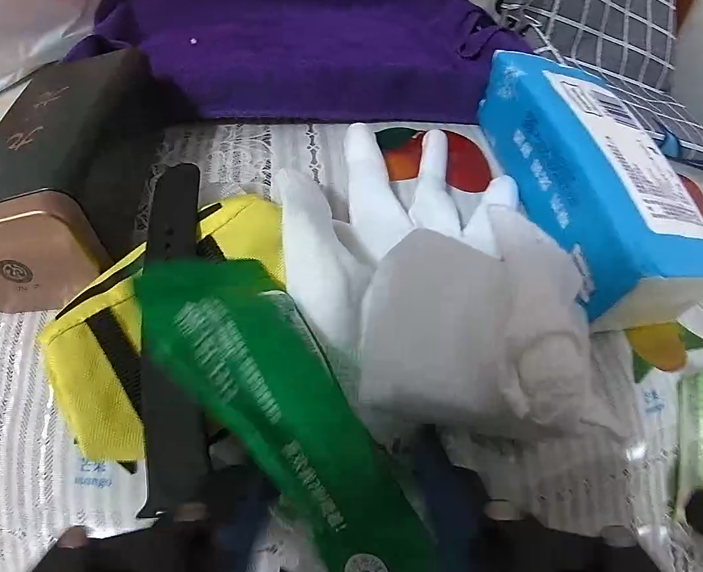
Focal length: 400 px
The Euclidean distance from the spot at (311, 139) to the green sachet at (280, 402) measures 0.165m.
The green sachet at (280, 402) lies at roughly 0.094m from the camera.
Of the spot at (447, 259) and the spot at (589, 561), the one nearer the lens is the spot at (589, 561).
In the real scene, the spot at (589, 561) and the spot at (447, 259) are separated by 0.086m, point to point.
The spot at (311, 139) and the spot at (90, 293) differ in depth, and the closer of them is the spot at (90, 293).
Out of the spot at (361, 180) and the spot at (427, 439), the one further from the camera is the spot at (361, 180).
